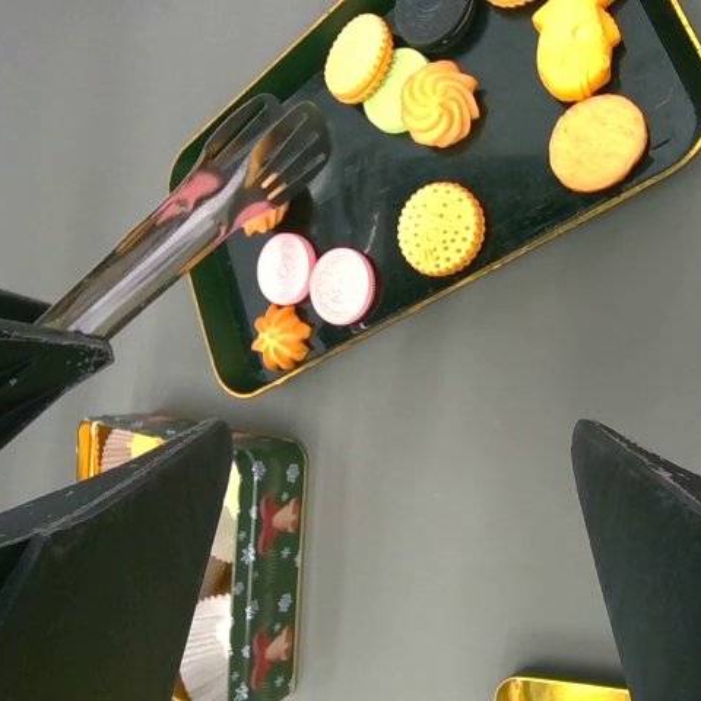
> Seen from the wrist camera, is moving the orange patterned cookie at 438,101 toward the round orange cookie at 600,135 a move to the right or to the left?
right
> Horizontally, relative to the round orange cookie at 600,135, is the ridged orange cookie at 358,64 left or right in the picture?
left
